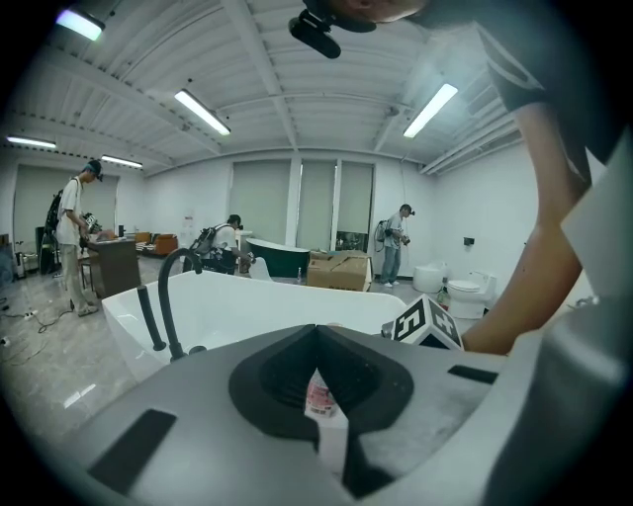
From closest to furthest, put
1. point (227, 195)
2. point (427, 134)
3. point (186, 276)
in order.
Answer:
1. point (186, 276)
2. point (427, 134)
3. point (227, 195)

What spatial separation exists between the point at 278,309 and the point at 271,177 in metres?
3.35

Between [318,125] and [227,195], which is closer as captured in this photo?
[318,125]

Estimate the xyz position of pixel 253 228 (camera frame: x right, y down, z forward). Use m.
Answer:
(-1.540, -0.604, 3.525)

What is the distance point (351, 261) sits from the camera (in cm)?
197.2

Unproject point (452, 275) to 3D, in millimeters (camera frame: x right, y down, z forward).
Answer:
(3143, 512, 2719)

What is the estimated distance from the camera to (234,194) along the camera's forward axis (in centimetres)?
339.2

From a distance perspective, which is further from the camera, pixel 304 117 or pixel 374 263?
pixel 374 263

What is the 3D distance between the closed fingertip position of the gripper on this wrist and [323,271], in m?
1.86

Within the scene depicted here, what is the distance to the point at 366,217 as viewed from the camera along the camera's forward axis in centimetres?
352.6

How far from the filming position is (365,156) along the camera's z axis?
3.18m

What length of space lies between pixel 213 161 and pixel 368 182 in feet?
13.52

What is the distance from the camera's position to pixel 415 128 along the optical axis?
1.78 meters

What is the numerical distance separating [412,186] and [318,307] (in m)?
3.96

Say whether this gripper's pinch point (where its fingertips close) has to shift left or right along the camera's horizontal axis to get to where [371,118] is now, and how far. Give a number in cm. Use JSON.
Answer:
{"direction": "right", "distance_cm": 99.2}

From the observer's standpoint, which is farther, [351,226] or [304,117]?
[351,226]

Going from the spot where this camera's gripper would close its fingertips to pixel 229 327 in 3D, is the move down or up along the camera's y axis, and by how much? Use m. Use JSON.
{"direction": "down", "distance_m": 0.516}

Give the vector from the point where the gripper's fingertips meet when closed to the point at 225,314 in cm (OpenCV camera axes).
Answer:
(-69.2, 41.4, 87.1)

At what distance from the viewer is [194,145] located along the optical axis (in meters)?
2.63

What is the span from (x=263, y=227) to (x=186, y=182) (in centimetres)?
282.7

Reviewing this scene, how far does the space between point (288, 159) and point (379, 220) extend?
266.7 centimetres

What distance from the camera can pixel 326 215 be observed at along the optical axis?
138.31 inches

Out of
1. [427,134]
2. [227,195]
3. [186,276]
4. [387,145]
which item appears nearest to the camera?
[186,276]

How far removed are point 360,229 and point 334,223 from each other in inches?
26.23

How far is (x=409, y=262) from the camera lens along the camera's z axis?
3526 mm

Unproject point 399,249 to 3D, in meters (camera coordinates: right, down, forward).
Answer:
(1.837, -0.078, 3.053)

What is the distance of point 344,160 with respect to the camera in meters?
3.22
